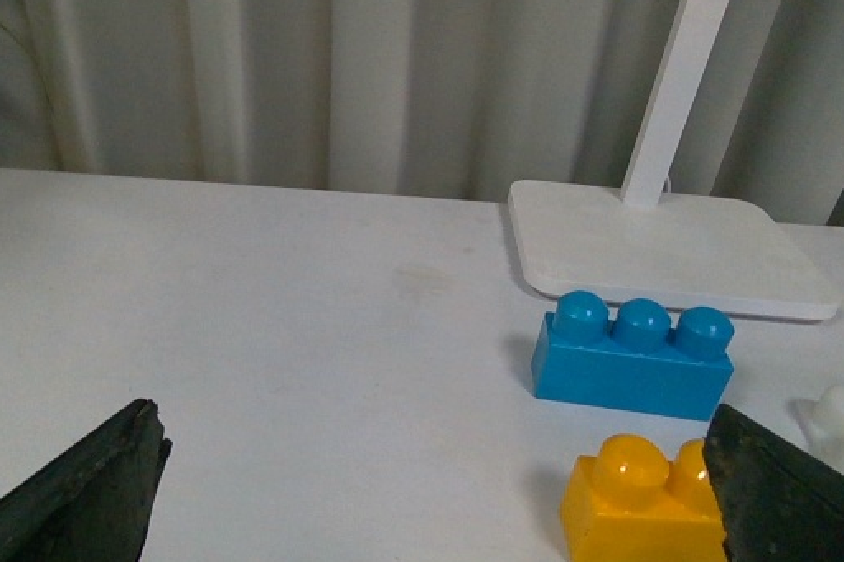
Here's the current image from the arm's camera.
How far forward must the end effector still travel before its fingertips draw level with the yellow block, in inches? 3.9 inches
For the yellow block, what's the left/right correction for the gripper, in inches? right 3.8 inches
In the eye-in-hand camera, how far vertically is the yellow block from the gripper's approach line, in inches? down 5.2 inches
